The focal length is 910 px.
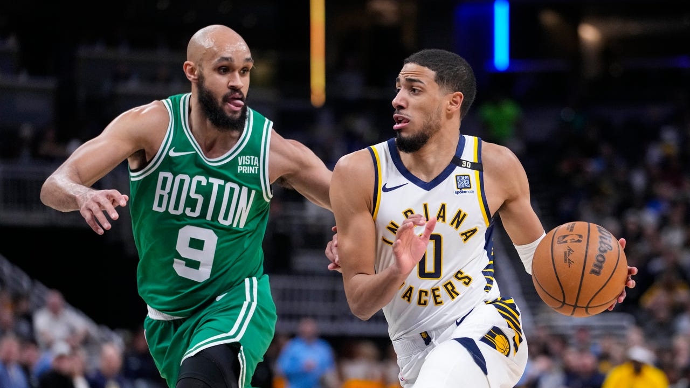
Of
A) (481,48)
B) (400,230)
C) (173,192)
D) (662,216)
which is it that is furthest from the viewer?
(481,48)

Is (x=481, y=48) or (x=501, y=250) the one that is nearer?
(x=501, y=250)

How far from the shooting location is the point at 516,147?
851 inches

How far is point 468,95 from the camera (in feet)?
17.8

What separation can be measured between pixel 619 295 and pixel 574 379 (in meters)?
7.94

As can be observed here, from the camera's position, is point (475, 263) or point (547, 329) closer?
point (475, 263)

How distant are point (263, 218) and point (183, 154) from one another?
0.69m

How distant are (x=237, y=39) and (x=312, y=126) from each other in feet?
57.7

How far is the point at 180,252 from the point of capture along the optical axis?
18.7 feet

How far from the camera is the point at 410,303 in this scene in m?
5.25

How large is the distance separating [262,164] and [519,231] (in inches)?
66.4

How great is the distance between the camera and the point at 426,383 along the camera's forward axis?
470cm

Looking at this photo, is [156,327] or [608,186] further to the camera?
[608,186]

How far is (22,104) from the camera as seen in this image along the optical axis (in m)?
20.6

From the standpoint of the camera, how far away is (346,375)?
52.7 ft

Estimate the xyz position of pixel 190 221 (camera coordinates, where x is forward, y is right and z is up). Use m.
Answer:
(5.73, -0.98, -0.17)

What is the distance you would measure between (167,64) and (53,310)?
9757 mm

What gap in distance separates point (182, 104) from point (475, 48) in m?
21.4

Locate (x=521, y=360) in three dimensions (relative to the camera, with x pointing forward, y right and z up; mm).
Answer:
(5227, 1012, -956)

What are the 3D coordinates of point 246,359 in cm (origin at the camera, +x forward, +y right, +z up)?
(548, -59, -100)

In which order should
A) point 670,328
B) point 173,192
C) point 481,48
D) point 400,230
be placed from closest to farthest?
point 400,230 → point 173,192 → point 670,328 → point 481,48

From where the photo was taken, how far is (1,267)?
16.4m

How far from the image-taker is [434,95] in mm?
5266
